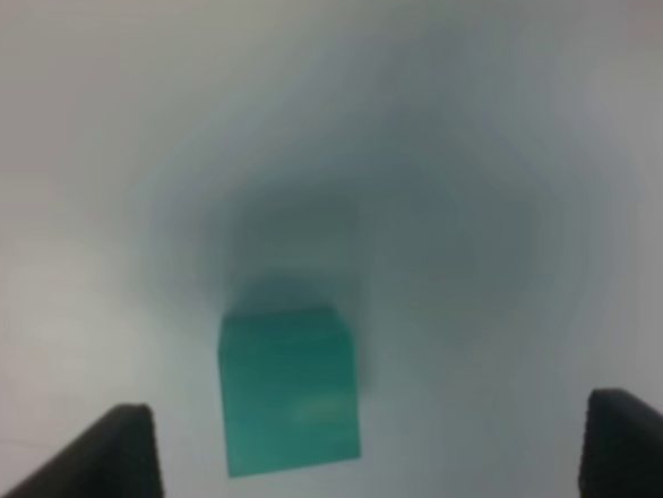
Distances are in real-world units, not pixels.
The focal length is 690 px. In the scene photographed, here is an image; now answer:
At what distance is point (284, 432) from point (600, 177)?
144 millimetres

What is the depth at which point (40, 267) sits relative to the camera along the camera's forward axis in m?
0.223

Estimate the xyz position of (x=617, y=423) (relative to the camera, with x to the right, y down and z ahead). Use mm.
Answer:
(43, 26, 103)

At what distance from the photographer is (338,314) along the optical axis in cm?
23.8

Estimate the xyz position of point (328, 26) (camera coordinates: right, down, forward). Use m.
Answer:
(-0.001, -0.074, 0.230)

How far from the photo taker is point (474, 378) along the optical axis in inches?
9.75

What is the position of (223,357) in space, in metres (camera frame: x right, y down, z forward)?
(-0.031, 0.031, 0.197)

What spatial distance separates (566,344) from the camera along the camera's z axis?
25.2 centimetres

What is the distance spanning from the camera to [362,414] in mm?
243

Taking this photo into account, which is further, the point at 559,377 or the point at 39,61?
the point at 559,377

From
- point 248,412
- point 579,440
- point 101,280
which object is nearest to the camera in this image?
point 248,412

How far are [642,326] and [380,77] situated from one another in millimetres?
133

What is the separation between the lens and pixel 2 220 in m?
0.220

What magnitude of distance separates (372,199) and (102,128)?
0.091 m

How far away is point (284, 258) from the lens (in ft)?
0.768

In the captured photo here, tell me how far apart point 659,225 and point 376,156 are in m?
0.109

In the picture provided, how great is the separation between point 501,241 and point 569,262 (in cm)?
2.7

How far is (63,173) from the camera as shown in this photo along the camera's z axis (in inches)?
8.72

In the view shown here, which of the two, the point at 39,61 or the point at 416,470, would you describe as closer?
the point at 39,61

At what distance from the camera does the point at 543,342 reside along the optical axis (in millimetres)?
250

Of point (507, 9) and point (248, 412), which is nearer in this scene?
point (248, 412)

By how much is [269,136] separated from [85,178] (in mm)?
60

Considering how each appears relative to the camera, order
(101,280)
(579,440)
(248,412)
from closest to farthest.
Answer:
1. (248,412)
2. (101,280)
3. (579,440)
